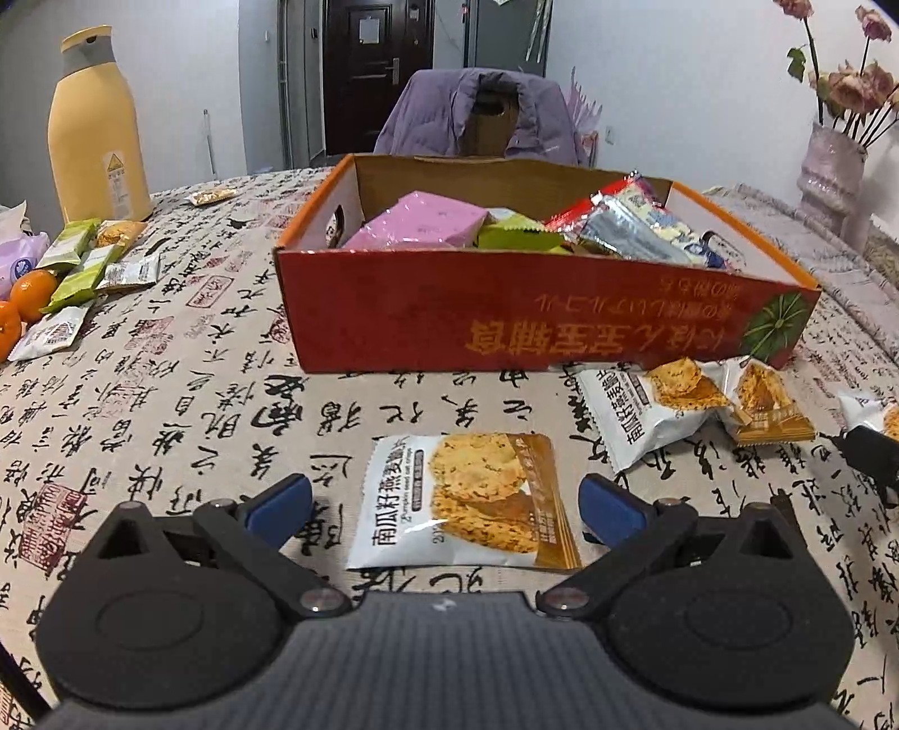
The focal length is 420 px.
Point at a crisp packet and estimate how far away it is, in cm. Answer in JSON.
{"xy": [463, 497], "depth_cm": 14.2}
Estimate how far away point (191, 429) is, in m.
0.178
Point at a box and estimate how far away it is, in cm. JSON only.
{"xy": [463, 308], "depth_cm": 19.0}
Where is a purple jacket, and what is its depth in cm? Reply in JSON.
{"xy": [428, 117], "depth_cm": 99.9}
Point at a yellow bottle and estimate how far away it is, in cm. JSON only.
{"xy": [107, 191], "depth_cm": 36.5}
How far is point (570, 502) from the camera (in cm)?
15.9
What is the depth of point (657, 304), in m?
0.192
